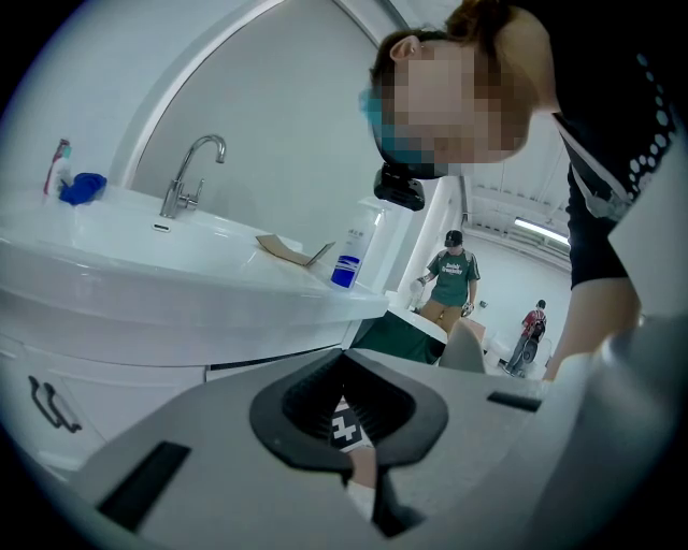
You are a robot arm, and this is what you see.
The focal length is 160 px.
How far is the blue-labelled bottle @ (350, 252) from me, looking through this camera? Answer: about 14.9 inches
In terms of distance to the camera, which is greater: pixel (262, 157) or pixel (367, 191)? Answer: pixel (367, 191)
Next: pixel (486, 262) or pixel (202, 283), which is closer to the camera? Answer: pixel (202, 283)
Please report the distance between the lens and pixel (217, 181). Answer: about 20.8 inches
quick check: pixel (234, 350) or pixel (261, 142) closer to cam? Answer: pixel (234, 350)
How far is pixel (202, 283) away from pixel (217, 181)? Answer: about 27.2 inches
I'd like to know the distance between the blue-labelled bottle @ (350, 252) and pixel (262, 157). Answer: about 26.3 inches
